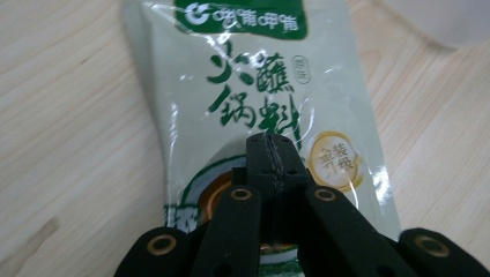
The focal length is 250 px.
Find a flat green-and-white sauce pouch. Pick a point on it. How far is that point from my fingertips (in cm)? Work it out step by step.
Where the fingertips would meet: pixel (266, 155), depth ≈ 11.4 cm
Flat green-and-white sauce pouch: pixel (249, 87), depth ≈ 12.6 cm
Forward = object depth - fingertip depth = 12.6 - 11.4 = 1.2 cm
Right of the fingertips ≈ -0.8 cm
Down from the fingertips ≈ -3.3 cm
Total distance = sqrt(forward^2 + right^2 + down^2) = sqrt(1.2^2 + (-0.8)^2 + (-3.3)^2) = 3.6 cm
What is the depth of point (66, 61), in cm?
13.0
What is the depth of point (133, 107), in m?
0.13
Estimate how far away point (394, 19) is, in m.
0.16
